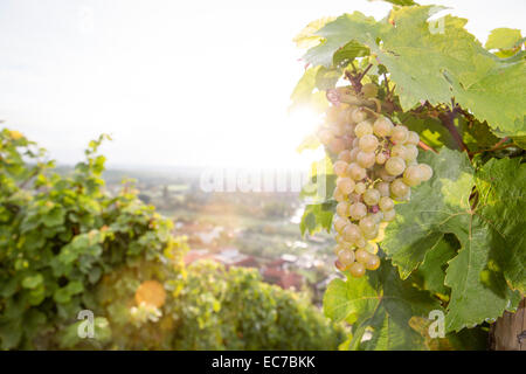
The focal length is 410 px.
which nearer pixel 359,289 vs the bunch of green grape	The bunch of green grape.
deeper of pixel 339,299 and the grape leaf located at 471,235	Pixel 339,299.
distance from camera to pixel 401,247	35.0 cm.
